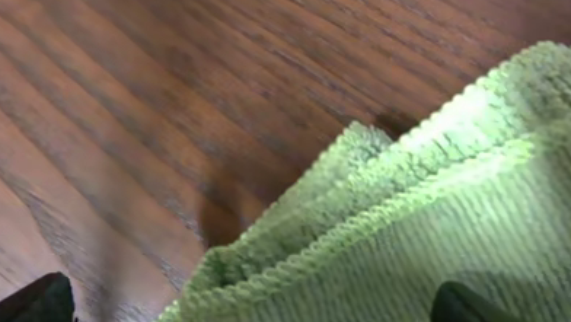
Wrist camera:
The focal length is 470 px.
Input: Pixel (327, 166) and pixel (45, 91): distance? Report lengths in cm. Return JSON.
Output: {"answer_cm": 9.7}
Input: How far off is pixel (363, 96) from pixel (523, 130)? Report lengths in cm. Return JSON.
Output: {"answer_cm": 5.1}
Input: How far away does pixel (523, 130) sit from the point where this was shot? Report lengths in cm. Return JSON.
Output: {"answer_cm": 9.6}
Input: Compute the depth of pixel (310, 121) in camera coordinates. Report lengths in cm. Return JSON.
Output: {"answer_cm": 13.9}
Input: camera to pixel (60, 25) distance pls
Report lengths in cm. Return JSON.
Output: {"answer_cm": 14.8}
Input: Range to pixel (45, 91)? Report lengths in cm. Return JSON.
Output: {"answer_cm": 14.5}
